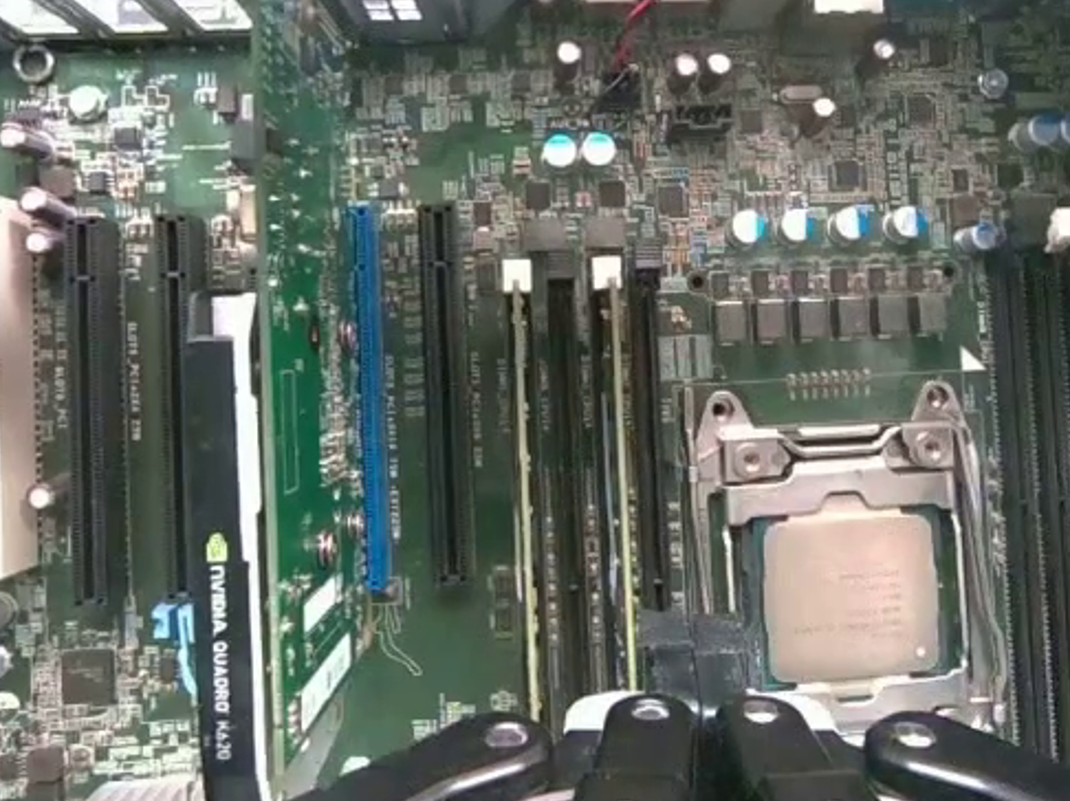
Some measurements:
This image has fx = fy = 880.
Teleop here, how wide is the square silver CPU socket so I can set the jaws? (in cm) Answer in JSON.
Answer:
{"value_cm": 4}
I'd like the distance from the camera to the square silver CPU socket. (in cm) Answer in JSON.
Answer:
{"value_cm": 21}
